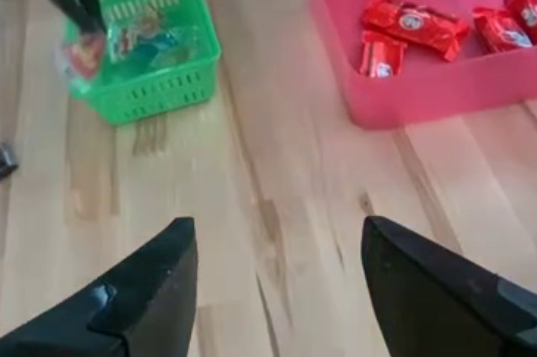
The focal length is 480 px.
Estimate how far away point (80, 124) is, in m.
0.400
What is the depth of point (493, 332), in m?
0.062
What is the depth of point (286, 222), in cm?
32.9
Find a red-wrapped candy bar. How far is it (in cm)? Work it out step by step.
Pixel: (415, 24)
Edge pixels: (368, 4), (460, 42)
Apparent span = √((460 - 368)² + (42 - 4)²) = 100 px
Real span ≈ 8.4 cm
Distance from the camera = focal length × real span / apparent span = 480 × 8.4 / 100 = 40.3 cm
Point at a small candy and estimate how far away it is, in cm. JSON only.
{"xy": [503, 34], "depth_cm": 37.3}
